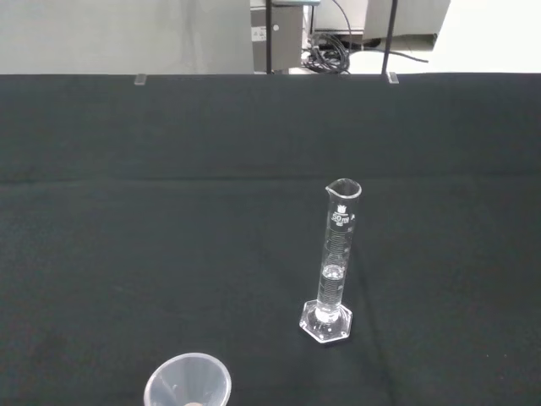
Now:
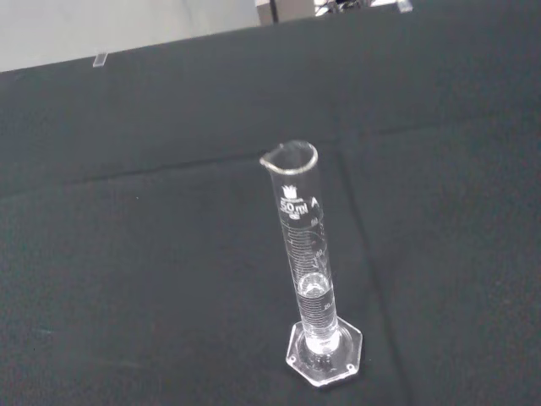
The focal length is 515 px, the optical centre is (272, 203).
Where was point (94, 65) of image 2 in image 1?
[135, 83]
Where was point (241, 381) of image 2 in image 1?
[268, 335]
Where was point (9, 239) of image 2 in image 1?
[79, 215]
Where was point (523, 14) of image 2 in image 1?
[480, 104]
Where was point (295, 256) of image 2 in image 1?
[330, 250]
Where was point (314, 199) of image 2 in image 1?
[353, 215]
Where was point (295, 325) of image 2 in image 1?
[306, 303]
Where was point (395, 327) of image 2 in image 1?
[374, 312]
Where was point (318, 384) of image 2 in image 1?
[321, 341]
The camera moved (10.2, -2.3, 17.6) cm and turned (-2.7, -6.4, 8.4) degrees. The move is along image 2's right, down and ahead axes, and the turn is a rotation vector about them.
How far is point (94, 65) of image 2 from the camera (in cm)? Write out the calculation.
In image 1: (135, 83)
Lens distortion: small
Without the rotation = (135, 83) rotated by (2.7, 6.4, -8.4) degrees = (176, 77)
Shift in x = 176 - 94 = 82 px
Pixels from centre = 176 - 272 = -96 px
Depth = (focal length * move right - pixels from centre * move ahead) / shift = (515 * 10.2 - (-96) * 17.6) / 82 = (5253 - (-1689.6)) / 82 = 6942.6 / 82 = 84.7 cm
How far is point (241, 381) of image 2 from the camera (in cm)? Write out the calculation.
In image 1: (268, 335)
Lens distortion: small
Without the rotation = (268, 335) rotated by (2.7, 6.4, -8.4) degrees = (343, 305)
Shift in x = 343 - 241 = 102 px
Pixels from centre = 343 - 272 = 71 px
Depth = (focal length * move right - pixels from centre * move ahead) / shift = (515 * 10.2 - 71 * 17.6) / 102 = (5253 - 1249.6) / 102 = 4003.4 / 102 = 39.2 cm
